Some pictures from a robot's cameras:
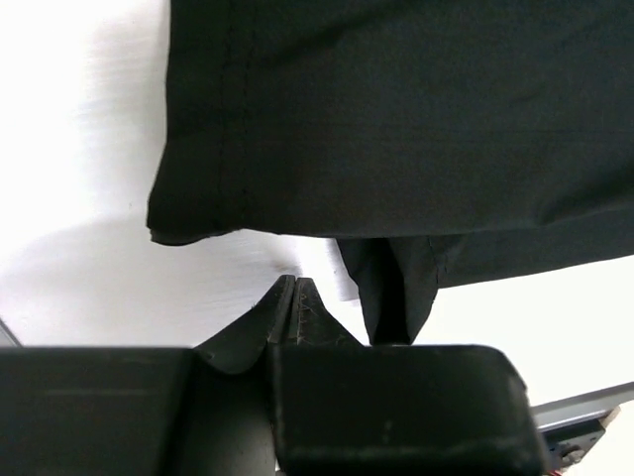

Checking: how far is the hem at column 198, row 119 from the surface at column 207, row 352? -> Approximately 0.056 m.
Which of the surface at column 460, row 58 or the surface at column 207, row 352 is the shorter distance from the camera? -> The surface at column 207, row 352 is nearer.
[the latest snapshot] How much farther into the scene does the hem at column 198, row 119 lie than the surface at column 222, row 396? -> I'd say 0.049 m.
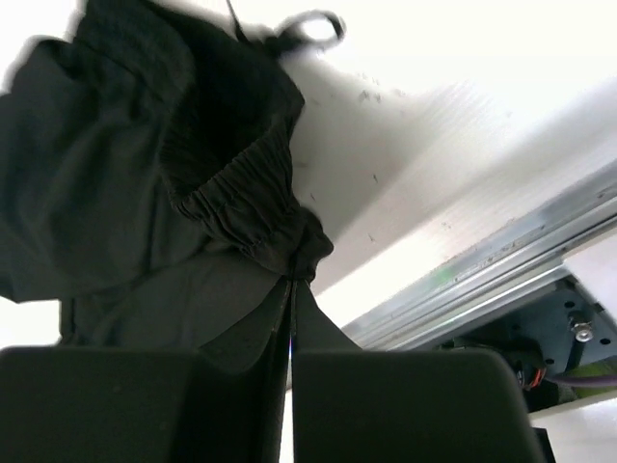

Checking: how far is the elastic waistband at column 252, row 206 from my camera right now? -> 0.196 m.
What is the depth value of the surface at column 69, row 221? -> The surface at column 69, row 221 sits about 0.332 m away.
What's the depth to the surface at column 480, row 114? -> That's 0.224 m.
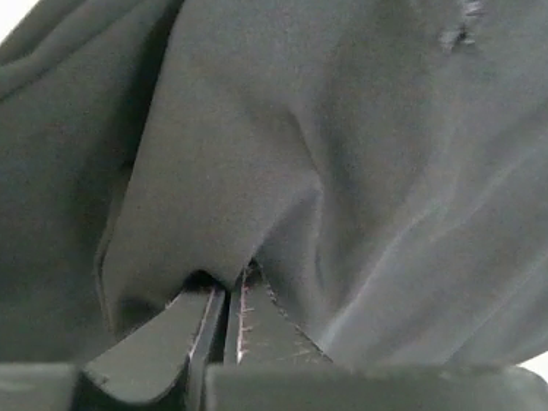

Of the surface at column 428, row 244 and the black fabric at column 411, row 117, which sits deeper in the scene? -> I'd go with the surface at column 428, row 244.
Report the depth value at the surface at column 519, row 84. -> 0.195 m or so.
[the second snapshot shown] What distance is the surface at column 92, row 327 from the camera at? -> Approximately 0.414 m.
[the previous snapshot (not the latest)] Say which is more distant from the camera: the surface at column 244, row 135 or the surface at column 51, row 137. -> That would be the surface at column 51, row 137.
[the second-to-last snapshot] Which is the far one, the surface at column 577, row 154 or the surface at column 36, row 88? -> The surface at column 36, row 88 sits farther back.
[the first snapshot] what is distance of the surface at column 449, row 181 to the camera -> The depth is 0.115 m.
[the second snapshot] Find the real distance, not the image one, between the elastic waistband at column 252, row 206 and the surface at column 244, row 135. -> About 0.076 m, straight-line.
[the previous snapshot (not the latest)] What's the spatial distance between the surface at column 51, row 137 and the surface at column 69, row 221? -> Best guess: 0.073 m.
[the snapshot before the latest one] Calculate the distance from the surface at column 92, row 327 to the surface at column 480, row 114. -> I get 0.429 m.
